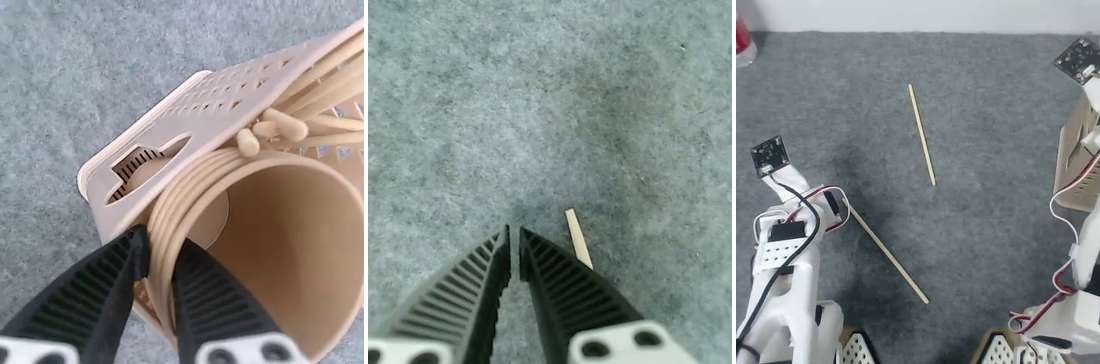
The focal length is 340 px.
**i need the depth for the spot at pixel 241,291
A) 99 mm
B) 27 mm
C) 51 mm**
A

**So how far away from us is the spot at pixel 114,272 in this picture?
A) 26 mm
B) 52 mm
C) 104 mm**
C

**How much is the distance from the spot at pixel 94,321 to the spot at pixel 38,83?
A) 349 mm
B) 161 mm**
B

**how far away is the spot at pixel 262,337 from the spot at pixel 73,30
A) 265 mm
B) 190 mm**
B

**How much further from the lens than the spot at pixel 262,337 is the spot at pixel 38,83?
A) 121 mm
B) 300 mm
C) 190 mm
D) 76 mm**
A

